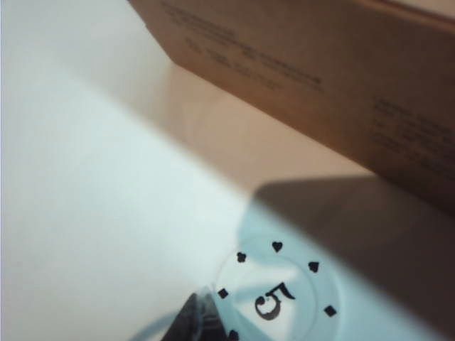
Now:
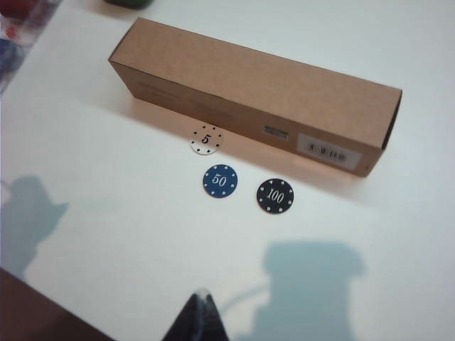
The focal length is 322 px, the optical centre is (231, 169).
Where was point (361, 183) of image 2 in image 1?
out of view
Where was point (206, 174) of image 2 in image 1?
out of view
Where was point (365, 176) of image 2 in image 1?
out of view
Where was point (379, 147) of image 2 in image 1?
out of view
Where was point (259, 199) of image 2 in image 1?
out of view
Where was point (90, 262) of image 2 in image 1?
out of view
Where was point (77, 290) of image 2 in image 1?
out of view
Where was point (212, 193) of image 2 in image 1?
out of view
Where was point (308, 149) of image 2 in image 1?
out of view
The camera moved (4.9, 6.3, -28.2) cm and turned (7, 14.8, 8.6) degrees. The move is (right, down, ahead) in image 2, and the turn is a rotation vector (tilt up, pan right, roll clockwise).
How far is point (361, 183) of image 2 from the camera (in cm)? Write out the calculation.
Match in image 1: out of view, so can't triangulate
Depth by eye ≈ 33.0 cm
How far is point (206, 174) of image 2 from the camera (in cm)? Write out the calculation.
Match in image 1: out of view, so can't triangulate
Depth by eye ≈ 35.7 cm
